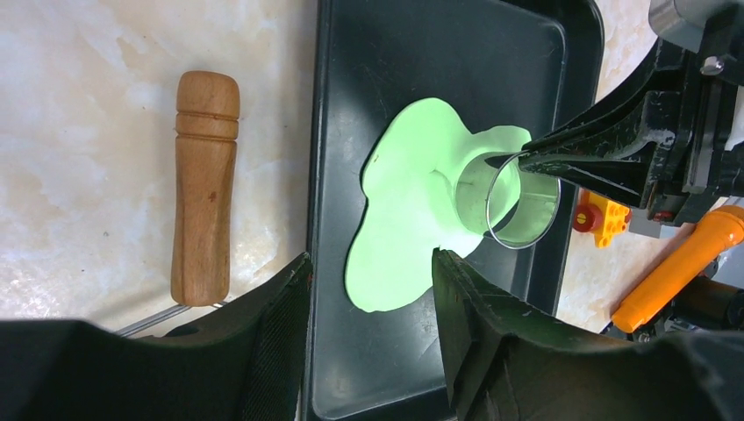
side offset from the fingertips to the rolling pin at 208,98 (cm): 7.9 left
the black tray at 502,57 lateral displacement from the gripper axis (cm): 9.4 right
